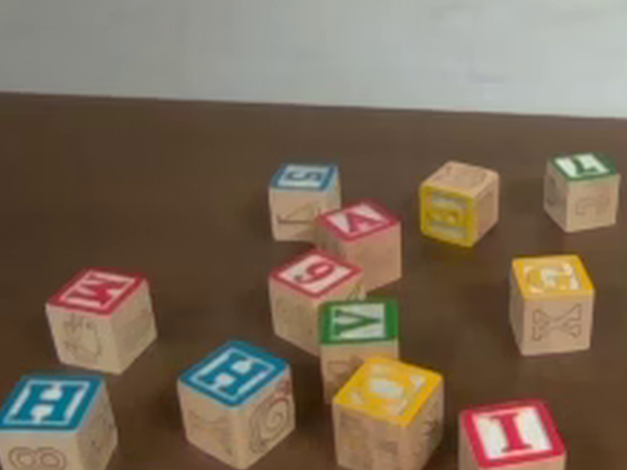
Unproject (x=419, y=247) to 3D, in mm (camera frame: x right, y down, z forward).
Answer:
(54, 7, 471)

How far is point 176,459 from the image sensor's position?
35.6 centimetres

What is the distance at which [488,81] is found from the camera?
0.611 meters

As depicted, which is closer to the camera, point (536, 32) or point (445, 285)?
point (445, 285)

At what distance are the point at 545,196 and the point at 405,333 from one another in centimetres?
13.3

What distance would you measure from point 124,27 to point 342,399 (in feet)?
1.317

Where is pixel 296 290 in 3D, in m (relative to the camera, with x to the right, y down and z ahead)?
(-0.006, 0.024, 0.403)

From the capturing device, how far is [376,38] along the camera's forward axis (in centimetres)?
61.6

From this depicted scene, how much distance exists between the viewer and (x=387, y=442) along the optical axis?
0.327 metres

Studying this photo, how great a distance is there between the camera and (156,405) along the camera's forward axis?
382mm

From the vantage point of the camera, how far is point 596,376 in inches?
14.62

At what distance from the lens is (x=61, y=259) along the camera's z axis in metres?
0.490

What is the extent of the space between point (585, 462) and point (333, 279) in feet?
0.439

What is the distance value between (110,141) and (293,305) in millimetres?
253

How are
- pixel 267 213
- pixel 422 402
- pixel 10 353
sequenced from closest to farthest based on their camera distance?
1. pixel 422 402
2. pixel 10 353
3. pixel 267 213

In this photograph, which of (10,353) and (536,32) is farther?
(536,32)

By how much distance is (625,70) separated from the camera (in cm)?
58.4

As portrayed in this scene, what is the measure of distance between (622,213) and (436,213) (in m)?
0.103

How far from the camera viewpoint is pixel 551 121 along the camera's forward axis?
592 mm

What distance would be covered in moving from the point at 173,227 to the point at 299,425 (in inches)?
7.07

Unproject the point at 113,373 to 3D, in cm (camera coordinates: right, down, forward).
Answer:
(-8.0, 5.7, 40.3)

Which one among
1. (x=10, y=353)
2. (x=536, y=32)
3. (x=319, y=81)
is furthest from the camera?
(x=319, y=81)
